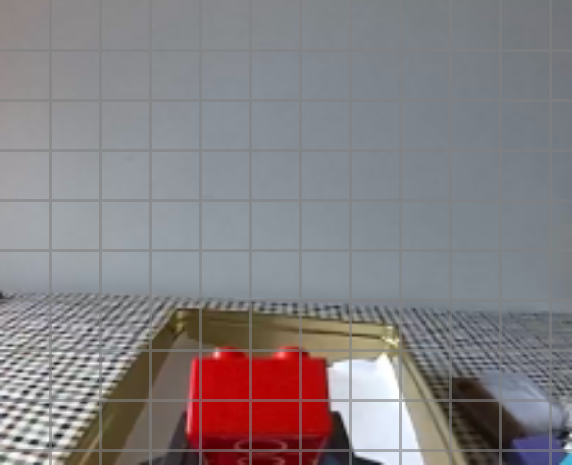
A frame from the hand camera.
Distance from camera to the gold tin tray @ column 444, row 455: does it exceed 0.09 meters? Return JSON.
{"value": true}
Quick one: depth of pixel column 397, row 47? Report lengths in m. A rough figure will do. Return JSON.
{"value_m": 0.55}
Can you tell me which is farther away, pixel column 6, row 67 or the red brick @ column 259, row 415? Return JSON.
{"value": "pixel column 6, row 67"}
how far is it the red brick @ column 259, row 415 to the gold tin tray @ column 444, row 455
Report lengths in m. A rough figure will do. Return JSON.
{"value_m": 0.18}
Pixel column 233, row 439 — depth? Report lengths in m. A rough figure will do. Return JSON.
{"value_m": 0.08}
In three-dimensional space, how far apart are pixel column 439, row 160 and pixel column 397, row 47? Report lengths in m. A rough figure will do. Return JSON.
{"value_m": 0.16}
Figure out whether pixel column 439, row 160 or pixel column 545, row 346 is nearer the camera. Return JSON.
{"value": "pixel column 545, row 346"}
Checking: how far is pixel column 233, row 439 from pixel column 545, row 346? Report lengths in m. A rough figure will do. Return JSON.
{"value_m": 0.53}
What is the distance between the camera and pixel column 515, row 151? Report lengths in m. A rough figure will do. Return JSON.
{"value_m": 0.58}
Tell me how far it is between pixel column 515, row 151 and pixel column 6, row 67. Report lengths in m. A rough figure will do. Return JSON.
{"value_m": 0.74}
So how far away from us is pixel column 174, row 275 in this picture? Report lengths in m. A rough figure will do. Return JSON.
{"value_m": 0.58}
